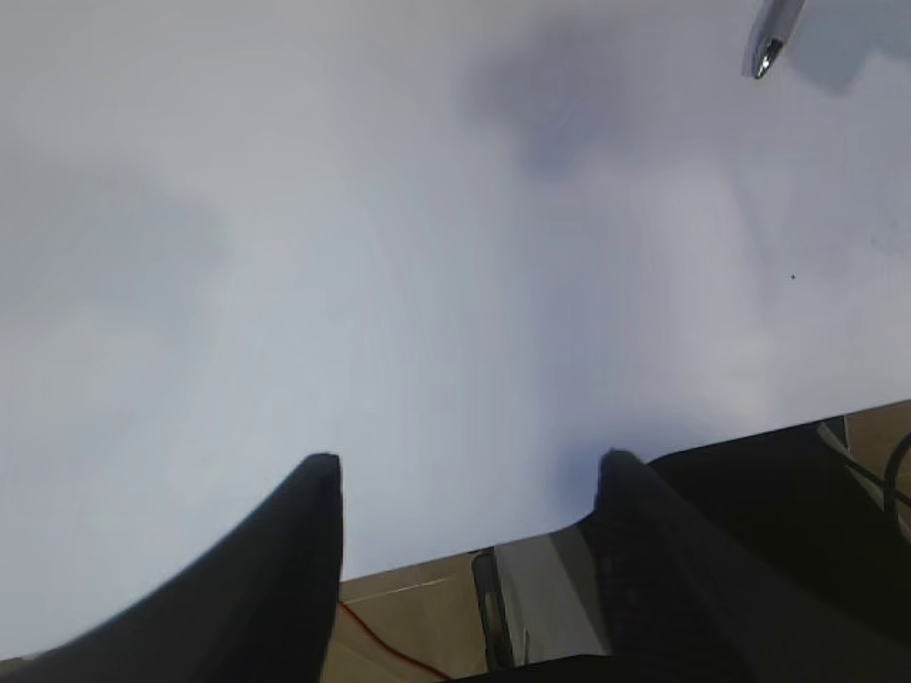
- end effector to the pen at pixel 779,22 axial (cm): 23
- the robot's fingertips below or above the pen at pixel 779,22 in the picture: below
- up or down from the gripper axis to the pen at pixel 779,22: up
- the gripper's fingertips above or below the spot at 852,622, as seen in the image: above
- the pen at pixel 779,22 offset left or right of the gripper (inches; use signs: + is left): -5
